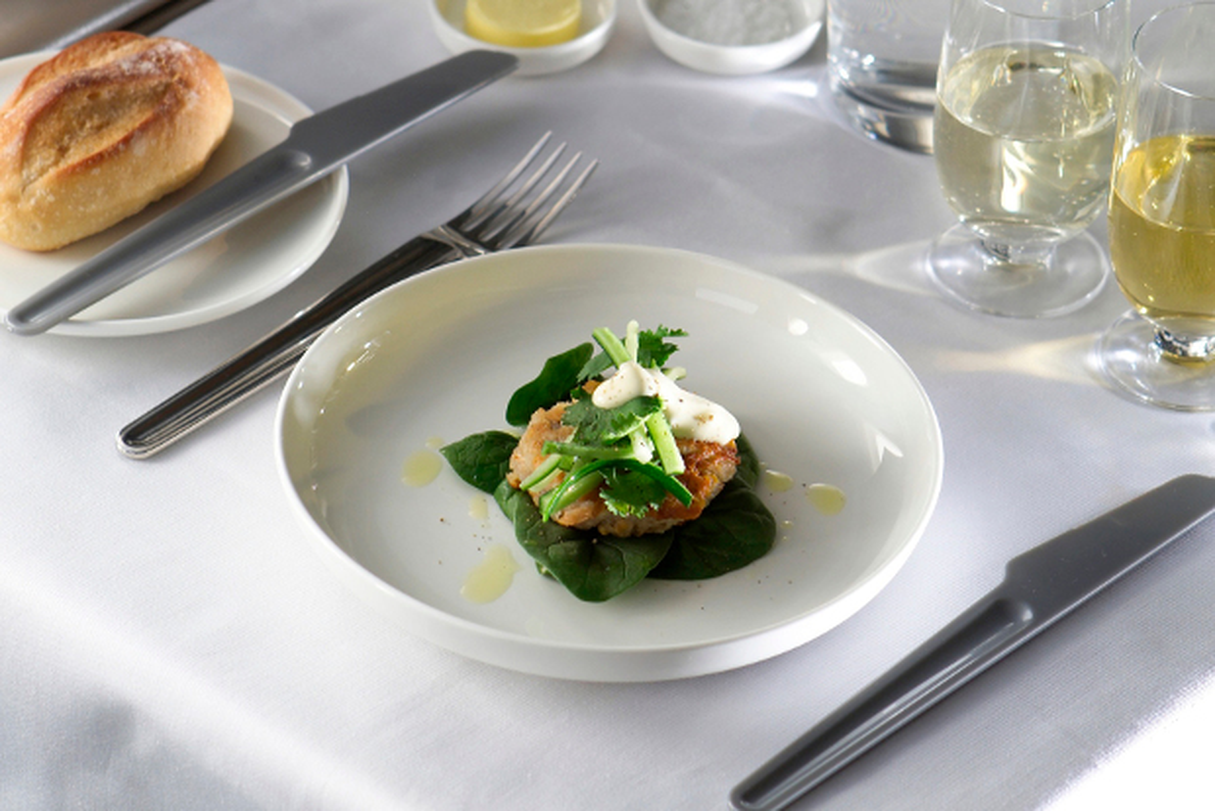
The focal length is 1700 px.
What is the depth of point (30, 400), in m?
0.49
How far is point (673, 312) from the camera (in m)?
0.51
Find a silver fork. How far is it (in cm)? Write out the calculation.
Location: (408, 259)
Opposite edges: (118, 447), (596, 161)
Size in pixels = √((596 − 118)² + (447 − 161)²) = 557 px
Physical size ≈ 17.3 cm
Distance from the camera = focal length × physical size ÷ size in pixels = 1700 × 17.3 ÷ 557 = 52.8 cm
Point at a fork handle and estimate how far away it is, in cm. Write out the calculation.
Location: (271, 351)
Opposite edges: (122, 453), (436, 241)
Size in pixels = √((436 − 122)² + (453 − 241)²) = 379 px
Physical size ≈ 11.1 cm
Distance from the camera = focal length × physical size ÷ size in pixels = 1700 × 11.1 ÷ 379 = 49.8 cm
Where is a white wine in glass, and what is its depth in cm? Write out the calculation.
Location: (1025, 142)
Opposite edges: (1018, 245), (1035, 46)
Size in pixels = √((1035 − 1018)² + (245 − 46)²) = 200 px
Physical size ≈ 5.9 cm
Distance from the camera = focal length × physical size ÷ size in pixels = 1700 × 5.9 ÷ 200 = 50.1 cm
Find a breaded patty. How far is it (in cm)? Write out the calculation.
Location: (594, 508)
Opposite edges: (510, 465), (720, 490)
Size in pixels = √((720 − 510)² + (490 − 465)²) = 211 px
Physical size ≈ 5.5 cm
Distance from the camera = focal length × physical size ÷ size in pixels = 1700 × 5.5 ÷ 211 = 44.3 cm
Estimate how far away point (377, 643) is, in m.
0.43
